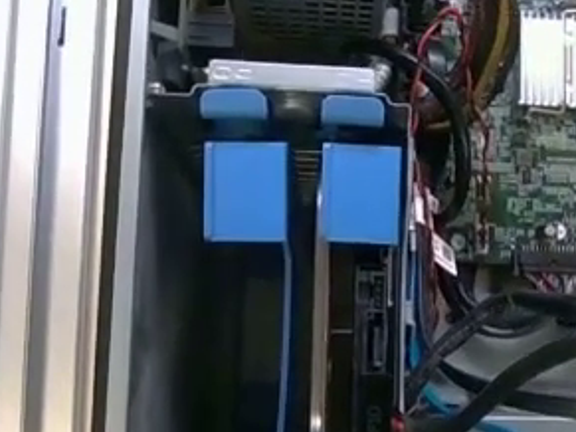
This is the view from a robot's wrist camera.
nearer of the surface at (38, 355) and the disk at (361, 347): the disk at (361, 347)
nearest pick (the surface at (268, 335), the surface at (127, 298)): the surface at (127, 298)
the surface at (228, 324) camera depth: 34 centimeters
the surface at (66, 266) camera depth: 36 centimeters
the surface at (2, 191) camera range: 37 centimeters
